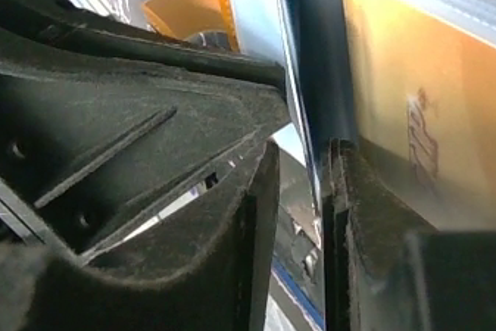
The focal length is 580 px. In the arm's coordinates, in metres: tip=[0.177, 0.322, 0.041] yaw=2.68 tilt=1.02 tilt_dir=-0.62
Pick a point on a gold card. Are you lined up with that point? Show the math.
Gold card: pixel (442, 96)
Going straight down, the gripper lands at: (339, 129)
Gap right in the picture ≈ 0.031 m
Gap up in the picture ≈ 0.038 m
Picture right, in the arm's axes = (cos(yaw), sin(yaw)) = (cos(2.68), sin(2.68)) = (-0.895, 0.445)
Picture up, in the arm's axes = (-sin(yaw), cos(yaw)) = (-0.445, -0.895)
Move = gap right · picture right + gap up · picture up = 0.031 · (-0.895, 0.445) + 0.038 · (-0.445, -0.895) = (-0.045, -0.020) m
Goal = tip + move = (0.177, 0.322) + (-0.045, -0.020) = (0.132, 0.302) m
Distance to move = √((-0.045)² + (-0.020)²) = 0.049 m
Lined up (within 0.02 m)? 0.049 ≥ 0.02, so no
